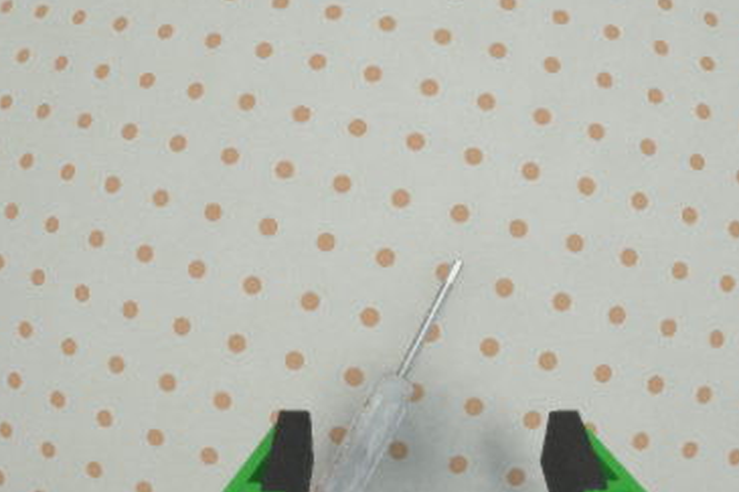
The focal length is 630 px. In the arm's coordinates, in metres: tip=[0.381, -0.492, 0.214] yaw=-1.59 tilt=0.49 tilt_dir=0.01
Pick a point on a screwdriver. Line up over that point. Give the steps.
Screwdriver: pixel (377, 418)
Going straight down, the gripper lands at: (413, 379)
Error right in the picture: about -0.015 m
Error up in the picture: about -0.013 m
Picture right, in the arm's axes = (cos(yaw), sin(yaw)) = (cos(-1.59), sin(-1.59)) = (-0.019, -1.000)
Picture up, in the arm's axes = (-sin(yaw), cos(yaw)) = (1.000, -0.019)
Move = error right * picture right + error up * picture up = -0.015 * (-0.019, -1.000) + (-0.013) * (1.000, -0.019) = (-0.013, 0.015) m
Goal = tip + move = (0.381, -0.492) + (-0.013, 0.015) = (0.368, -0.477) m
Distance to move = sqrt((-0.013)^2 + 0.015^2) = 0.01985 m
Lined up to begin with (within 0.02 m)? 0.01985 < 0.02, so yes
